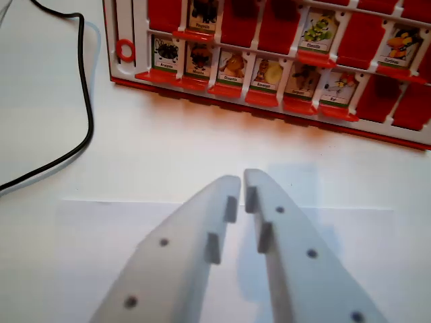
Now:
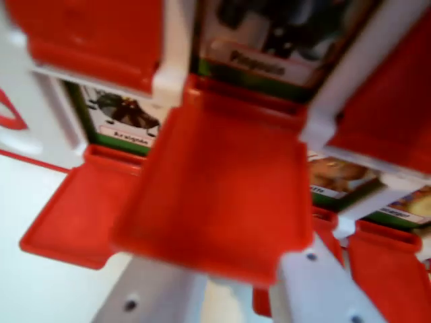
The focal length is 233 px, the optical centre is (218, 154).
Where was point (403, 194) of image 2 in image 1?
[252, 64]
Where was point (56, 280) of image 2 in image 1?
[122, 142]
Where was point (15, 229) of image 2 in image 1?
[107, 119]
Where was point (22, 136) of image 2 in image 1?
[129, 66]
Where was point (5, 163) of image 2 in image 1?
[108, 92]
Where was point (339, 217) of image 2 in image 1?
[241, 86]
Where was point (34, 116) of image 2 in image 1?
[139, 51]
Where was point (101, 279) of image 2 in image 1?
[145, 140]
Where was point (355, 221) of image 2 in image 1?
[248, 89]
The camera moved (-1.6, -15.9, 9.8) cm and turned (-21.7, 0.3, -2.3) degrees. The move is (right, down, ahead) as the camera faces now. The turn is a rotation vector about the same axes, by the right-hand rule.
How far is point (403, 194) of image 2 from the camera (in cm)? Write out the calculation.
In image 1: (252, 64)
Lens distortion: small
With the camera's turn undone = (252, 64) rotated by (21.7, -0.3, 2.3) degrees = (266, -60)
Parallax in y = -60 - 194 = -254 px
Pixels from centre = -60 - 154 = -214 px
Depth = (focal length * move down - pixels from centre * move ahead) / parallax = (233 * (-15.9) - (-214) * 9.8) / (-254) = (-3704.7 - (-2097.2)) / (-254) = -1607.5 / (-254) = 6.3 cm
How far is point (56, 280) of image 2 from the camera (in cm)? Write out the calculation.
In image 1: (122, 142)
Lens distortion: small
With the camera's turn undone = (122, 142) rotated by (21.7, -0.3, 2.3) degrees = (113, 42)
Parallax in y = 42 - 280 = -238 px
Pixels from centre = 42 - 154 = -112 px
Depth = (focal length * move down - pixels from centre * move ahead) / parallax = (233 * (-15.9) - (-112) * 9.8) / (-238) = (-3704.7 - (-1097.6)) / (-238) = -2607.1 / (-238) = 11.0 cm
